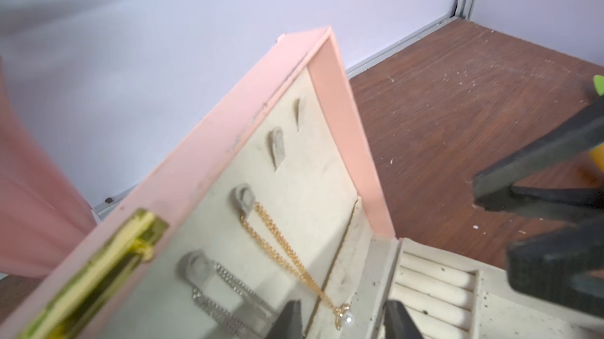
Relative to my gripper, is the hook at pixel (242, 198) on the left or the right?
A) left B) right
A) left
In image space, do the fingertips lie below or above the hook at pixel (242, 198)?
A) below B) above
A) below
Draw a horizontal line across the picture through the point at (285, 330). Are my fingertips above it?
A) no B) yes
B) yes
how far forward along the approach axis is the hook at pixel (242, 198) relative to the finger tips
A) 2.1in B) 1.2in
B) 1.2in
